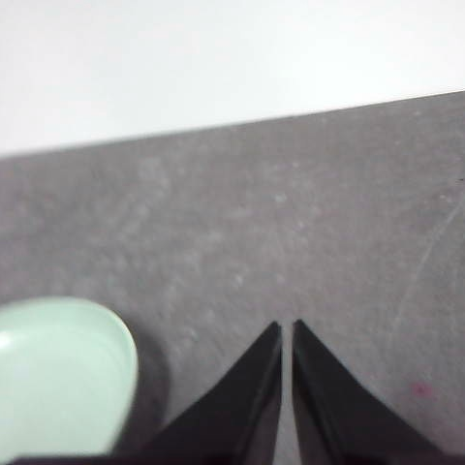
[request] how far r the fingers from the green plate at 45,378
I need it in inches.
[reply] approx. 10.0 in
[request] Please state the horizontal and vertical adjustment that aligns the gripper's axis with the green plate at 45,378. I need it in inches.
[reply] 6.5 in to the left; 5.2 in down
